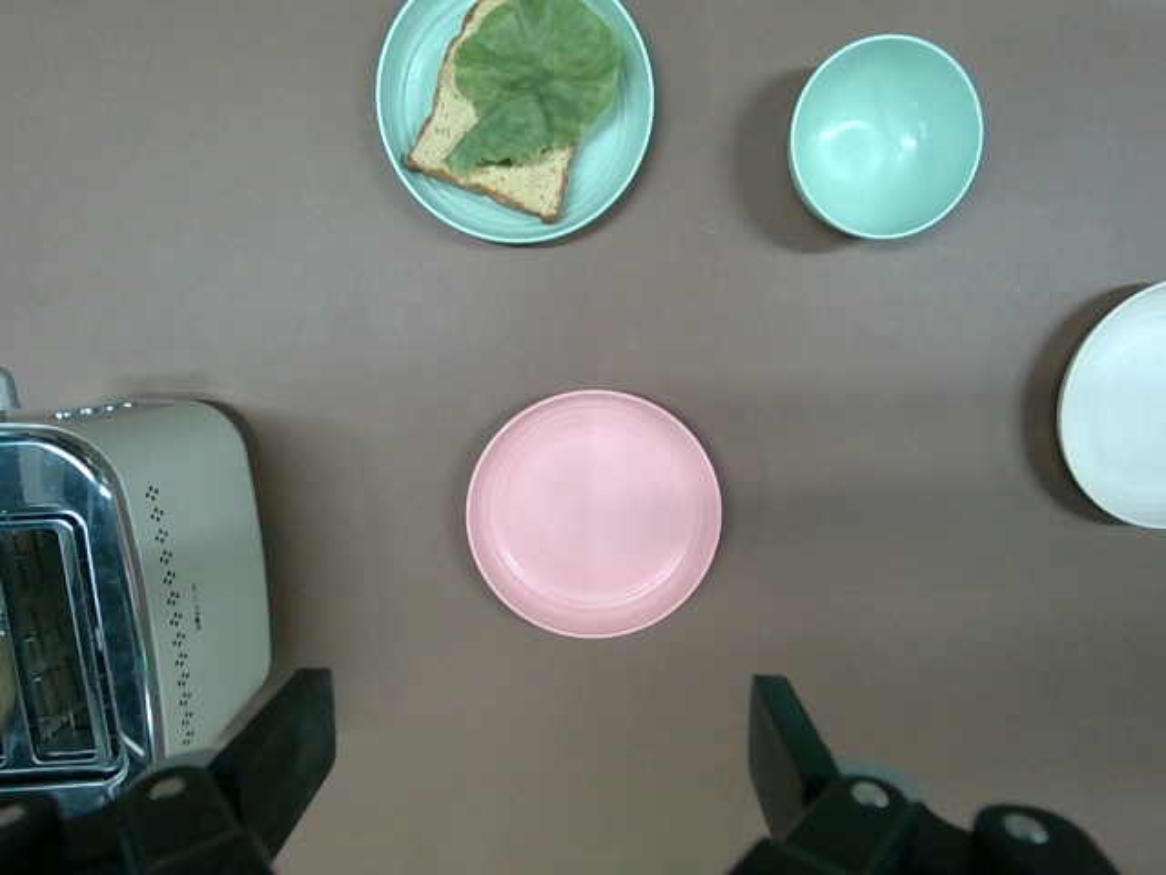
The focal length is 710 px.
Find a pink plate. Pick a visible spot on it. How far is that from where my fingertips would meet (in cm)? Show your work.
Where the fingertips would meet: at (544, 712), depth ≈ 16.4 cm
Pink plate: at (594, 513), depth ≈ 56.9 cm
Forward = object depth − fingertip depth = 56.9 − 16.4 = 40.5 cm
Right of the fingertips ≈ 1.5 cm
Down from the fingertips ≈ -0.8 cm
Distance = √(forward² + right² + down²) = √(40.5² + 1.5² + (-0.8)²) = 40.5 cm
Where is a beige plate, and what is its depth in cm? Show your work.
Location: (1119, 405)
Edges: (1111, 308), (1111, 516)
Size in the image = 516 − 308 = 208 px
Real size ≈ 16.1 cm
Depth = focal length × real size / size in the image = 710 × 16.1 / 208 = 55.0 cm
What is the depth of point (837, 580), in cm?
58.5
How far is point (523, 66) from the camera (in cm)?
49.8
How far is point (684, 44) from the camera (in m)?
0.521
